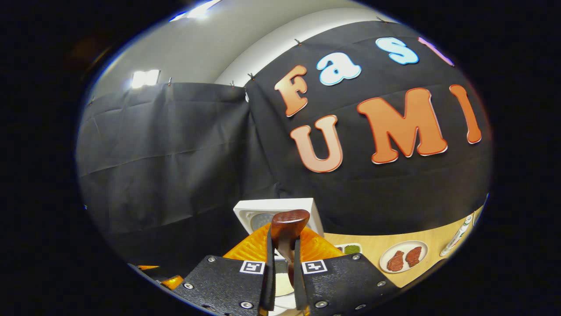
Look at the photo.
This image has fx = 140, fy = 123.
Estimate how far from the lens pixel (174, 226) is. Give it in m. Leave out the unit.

0.554

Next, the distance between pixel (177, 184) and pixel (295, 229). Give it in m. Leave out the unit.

0.885

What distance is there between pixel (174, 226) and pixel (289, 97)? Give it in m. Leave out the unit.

1.120

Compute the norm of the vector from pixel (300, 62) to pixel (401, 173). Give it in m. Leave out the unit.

0.852

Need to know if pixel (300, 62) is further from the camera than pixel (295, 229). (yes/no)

Yes

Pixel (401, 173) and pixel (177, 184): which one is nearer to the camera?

pixel (401, 173)

